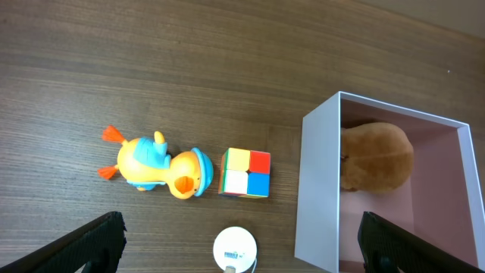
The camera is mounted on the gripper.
**Question:** Is it untrue that the glossy yellow-and-blue toy is not right of the colour cube at pixel (245, 166)?
**Answer:** No

**Question:** Would the claim 'the colour cube at pixel (245, 166) sits to the left of the glossy yellow-and-blue toy from the camera's view' be accurate?
**Answer:** No

